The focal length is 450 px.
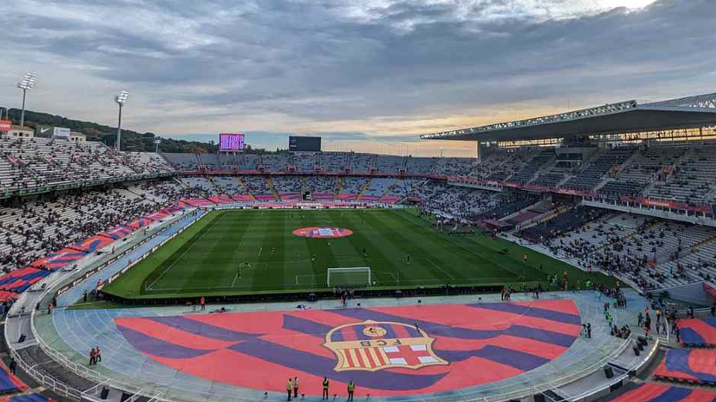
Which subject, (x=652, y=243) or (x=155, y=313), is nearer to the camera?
(x=155, y=313)

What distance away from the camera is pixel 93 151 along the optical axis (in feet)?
241

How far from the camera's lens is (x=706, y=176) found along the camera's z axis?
43988mm

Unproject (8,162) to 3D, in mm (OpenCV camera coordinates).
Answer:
(-39106, -4289, 50460)

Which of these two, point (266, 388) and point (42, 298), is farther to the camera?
point (42, 298)

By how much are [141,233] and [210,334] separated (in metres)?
33.0

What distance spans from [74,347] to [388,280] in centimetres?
2133

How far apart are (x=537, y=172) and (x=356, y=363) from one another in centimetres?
5529

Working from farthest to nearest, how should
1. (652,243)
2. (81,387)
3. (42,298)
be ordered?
(652,243), (42,298), (81,387)

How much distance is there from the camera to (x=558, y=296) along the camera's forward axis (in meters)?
32.7

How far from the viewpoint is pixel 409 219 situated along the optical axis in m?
67.7

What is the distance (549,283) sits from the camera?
116 feet

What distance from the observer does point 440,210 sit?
75818mm

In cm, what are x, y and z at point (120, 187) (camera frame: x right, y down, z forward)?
(-3869, -217, 7363)

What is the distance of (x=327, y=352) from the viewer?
927 inches

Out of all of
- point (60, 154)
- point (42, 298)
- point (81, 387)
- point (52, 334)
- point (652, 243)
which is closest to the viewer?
point (81, 387)

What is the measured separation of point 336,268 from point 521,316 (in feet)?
52.0

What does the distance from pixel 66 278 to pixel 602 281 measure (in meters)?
41.6

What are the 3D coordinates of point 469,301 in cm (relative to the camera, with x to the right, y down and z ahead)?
(778, 704, 3167)

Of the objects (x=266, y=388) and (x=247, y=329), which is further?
(x=247, y=329)

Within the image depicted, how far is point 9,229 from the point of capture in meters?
41.3

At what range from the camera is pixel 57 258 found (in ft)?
127

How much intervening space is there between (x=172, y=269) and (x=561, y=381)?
30844mm
